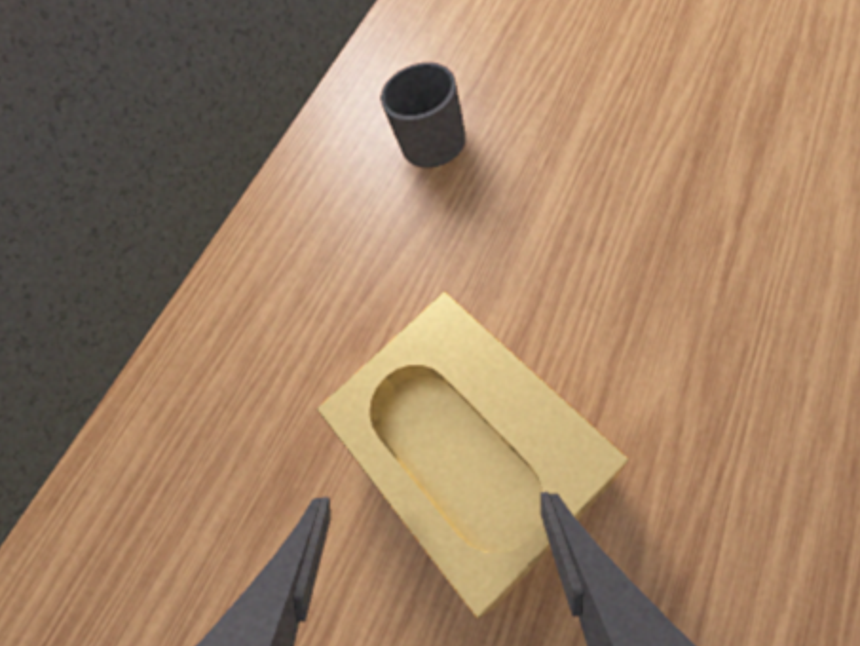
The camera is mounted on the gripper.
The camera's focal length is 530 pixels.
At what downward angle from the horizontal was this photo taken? 63 deg
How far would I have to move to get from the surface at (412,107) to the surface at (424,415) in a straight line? 20.3 cm
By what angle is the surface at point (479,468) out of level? 0 deg
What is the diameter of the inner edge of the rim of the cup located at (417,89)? 4.0 cm
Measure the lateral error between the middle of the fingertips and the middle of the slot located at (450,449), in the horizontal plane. 2.3 cm
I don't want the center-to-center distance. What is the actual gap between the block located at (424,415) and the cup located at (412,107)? 11.3 cm
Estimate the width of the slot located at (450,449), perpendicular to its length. 3.6 cm
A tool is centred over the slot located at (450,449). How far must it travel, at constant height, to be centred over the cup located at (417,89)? 20.4 cm
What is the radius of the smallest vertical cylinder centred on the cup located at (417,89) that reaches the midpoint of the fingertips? 22.7 cm
